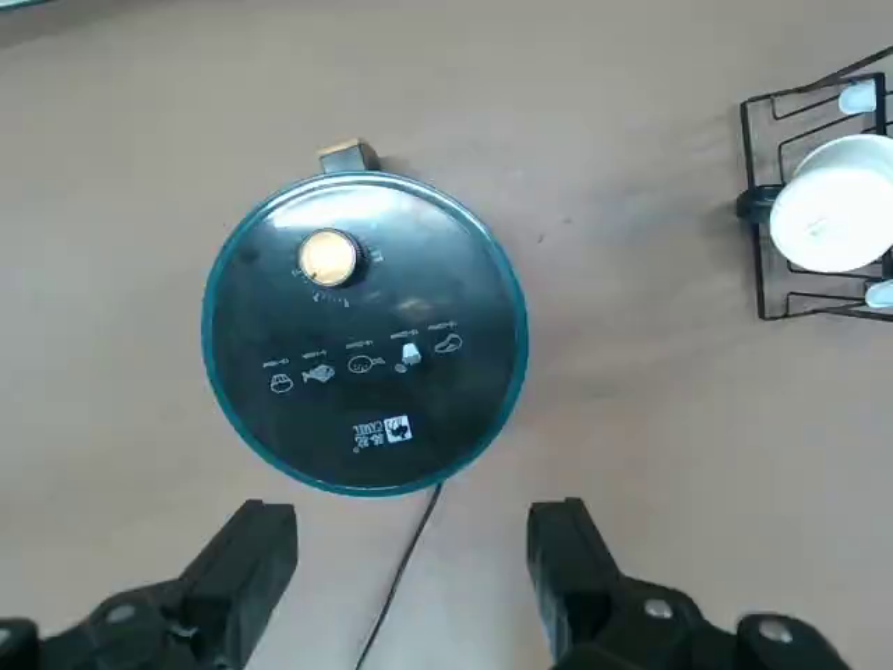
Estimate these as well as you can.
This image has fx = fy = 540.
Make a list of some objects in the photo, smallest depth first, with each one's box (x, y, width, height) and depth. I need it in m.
1. white cup: [770, 134, 123, 138], 0.420 m
2. black wire dish rack: [737, 46, 156, 276], 0.541 m

